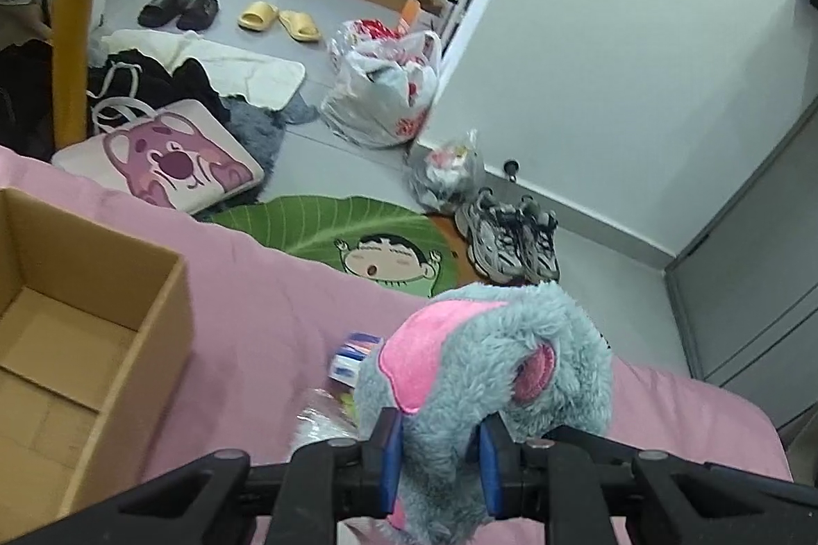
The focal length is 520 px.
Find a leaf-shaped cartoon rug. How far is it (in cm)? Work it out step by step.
Position in the image: (383, 243)
Opposite edges: (263, 203), (455, 267)
Size in the image = sqrt((455 - 263)**2 + (267 - 203)**2) = 202 px
Real size ~ 46.0 cm
Distance = focal length * real size / size in the image = 520 * 46.0 / 202 = 118.4 cm
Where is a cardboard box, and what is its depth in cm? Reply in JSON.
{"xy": [39, 346], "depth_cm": 27.7}
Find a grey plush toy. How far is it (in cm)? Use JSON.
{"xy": [522, 355], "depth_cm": 14.6}
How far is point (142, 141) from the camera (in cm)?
88.5
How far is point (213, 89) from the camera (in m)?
1.241
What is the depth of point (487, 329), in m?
0.143
